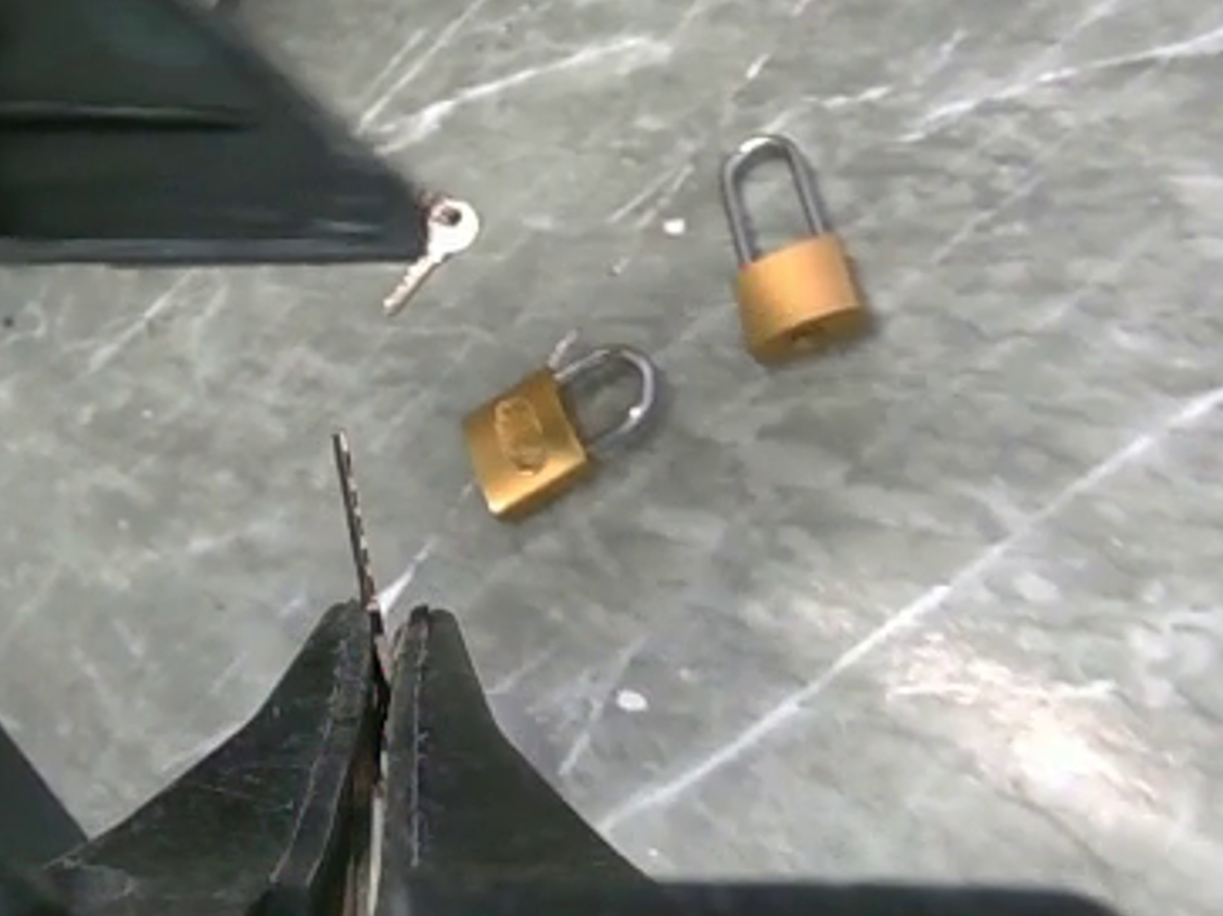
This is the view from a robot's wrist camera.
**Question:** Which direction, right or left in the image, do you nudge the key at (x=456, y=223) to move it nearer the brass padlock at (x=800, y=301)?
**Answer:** right

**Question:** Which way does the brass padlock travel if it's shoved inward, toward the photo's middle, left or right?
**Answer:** left

